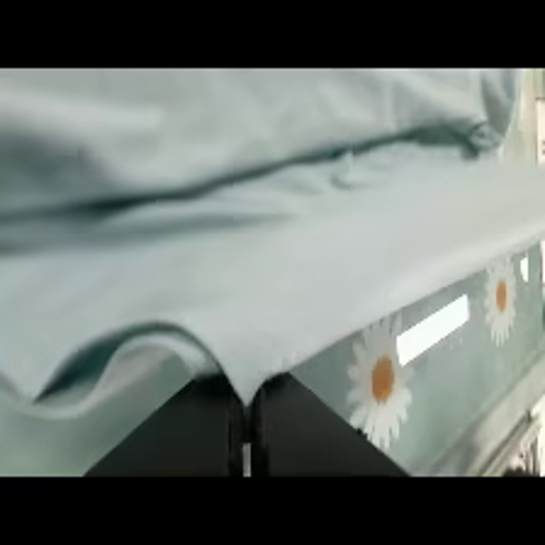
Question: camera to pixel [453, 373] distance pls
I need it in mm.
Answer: 640 mm

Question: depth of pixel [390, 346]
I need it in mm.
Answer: 531 mm

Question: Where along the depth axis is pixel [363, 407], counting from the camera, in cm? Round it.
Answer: 50 cm

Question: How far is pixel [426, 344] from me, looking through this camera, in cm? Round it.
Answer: 59 cm

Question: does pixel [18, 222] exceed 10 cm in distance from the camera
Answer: yep

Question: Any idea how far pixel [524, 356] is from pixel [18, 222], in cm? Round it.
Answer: 76 cm

